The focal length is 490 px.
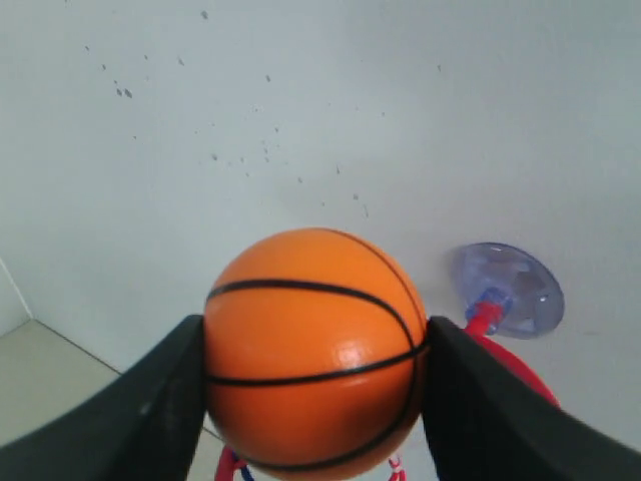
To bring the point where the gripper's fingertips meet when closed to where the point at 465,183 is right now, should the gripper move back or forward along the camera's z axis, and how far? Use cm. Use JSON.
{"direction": "forward", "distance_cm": 5.0}

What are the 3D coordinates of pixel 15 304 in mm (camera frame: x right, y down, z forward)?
(-429, 119, 704)

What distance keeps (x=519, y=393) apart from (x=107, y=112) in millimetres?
285

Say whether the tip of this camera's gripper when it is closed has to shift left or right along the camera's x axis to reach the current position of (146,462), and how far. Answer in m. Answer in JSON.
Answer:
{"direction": "left", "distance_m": 0.026}

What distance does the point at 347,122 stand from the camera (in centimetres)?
19.0

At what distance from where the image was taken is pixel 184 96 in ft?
0.804

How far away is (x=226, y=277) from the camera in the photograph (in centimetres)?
11.3

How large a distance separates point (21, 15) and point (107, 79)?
8.7 cm

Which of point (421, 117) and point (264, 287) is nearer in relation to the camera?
point (264, 287)

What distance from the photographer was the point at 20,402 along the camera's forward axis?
56.8 centimetres

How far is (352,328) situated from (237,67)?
15.0cm

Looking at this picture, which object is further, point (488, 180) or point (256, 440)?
point (488, 180)

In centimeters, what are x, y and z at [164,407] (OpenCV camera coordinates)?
(-2.6, 3.2, 8.4)

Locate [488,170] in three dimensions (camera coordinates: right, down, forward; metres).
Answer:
(0.055, -0.016, 0.162)

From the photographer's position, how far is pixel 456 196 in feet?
0.573

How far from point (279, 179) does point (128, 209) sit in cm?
16.3

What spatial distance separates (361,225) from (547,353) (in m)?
0.085

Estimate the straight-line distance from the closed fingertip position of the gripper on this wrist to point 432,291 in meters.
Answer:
0.095

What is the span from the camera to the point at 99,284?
0.460m

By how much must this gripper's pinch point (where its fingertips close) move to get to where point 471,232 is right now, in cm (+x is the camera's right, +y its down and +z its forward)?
(5.5, -2.7, 5.8)

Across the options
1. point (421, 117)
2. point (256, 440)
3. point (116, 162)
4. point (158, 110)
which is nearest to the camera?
point (256, 440)

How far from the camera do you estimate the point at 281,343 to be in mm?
96

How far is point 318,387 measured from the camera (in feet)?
0.285

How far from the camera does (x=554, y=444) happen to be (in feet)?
0.231

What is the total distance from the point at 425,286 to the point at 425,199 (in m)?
0.040

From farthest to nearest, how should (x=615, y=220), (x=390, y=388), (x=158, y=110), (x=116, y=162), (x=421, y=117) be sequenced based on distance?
(x=116, y=162) → (x=158, y=110) → (x=421, y=117) → (x=615, y=220) → (x=390, y=388)

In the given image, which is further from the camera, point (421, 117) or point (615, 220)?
point (421, 117)
